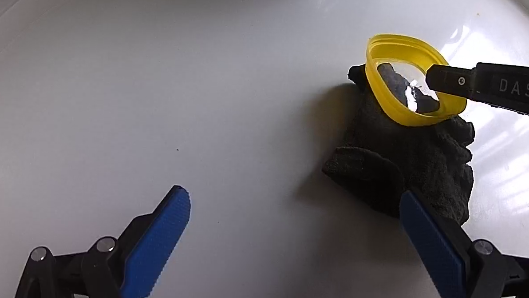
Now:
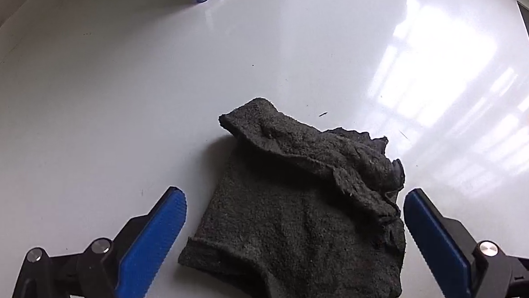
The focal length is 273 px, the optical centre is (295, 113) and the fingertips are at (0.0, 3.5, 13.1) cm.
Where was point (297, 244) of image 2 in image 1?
[414, 162]
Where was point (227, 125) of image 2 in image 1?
[357, 76]
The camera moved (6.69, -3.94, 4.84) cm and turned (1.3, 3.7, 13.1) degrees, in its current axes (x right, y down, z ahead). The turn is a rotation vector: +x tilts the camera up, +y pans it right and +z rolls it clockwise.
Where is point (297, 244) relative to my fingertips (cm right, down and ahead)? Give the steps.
Same point in image 1: (414, 162)
Lens distortion: too large to triangulate
Estimated depth ≈ 10.7 cm
Right of the camera ≈ 0.1 cm
Down from the camera ≈ 5.6 cm
From the fingertips = (right, down, depth) - fingertips = (0.1, 5.6, 10.7) - (0.0, 3.5, 13.1) = (0.1, 2.1, -2.4) cm
Between the fingers? maybe
